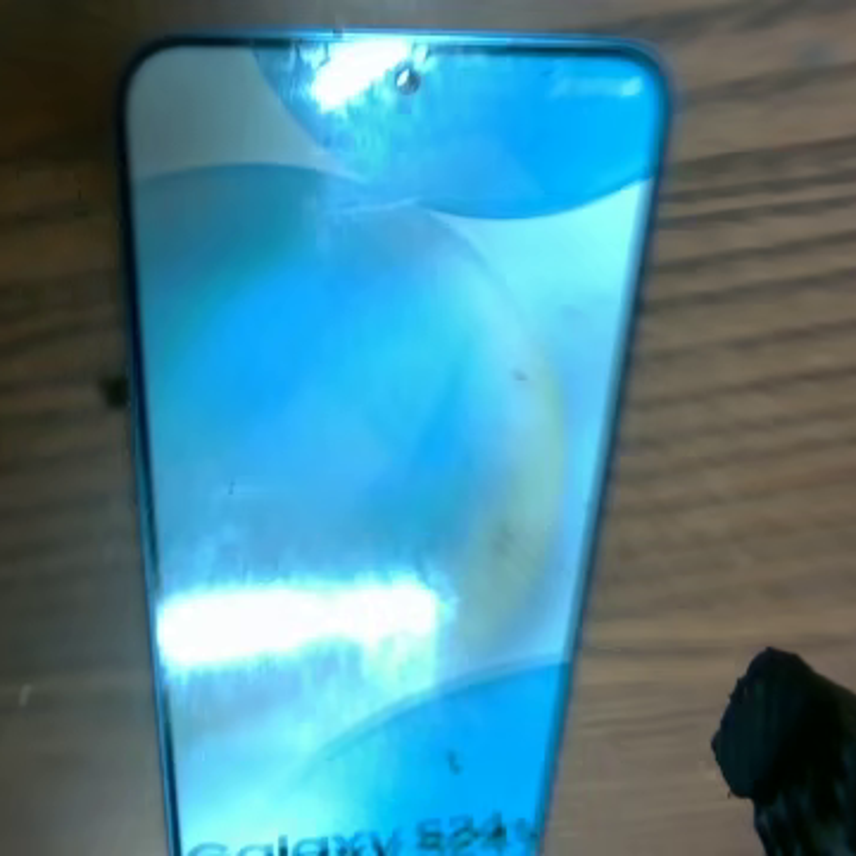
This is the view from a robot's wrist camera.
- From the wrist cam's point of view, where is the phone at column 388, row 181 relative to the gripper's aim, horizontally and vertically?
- 0.011 m to the right, then 0.056 m up
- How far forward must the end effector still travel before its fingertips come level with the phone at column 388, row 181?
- around 0.044 m
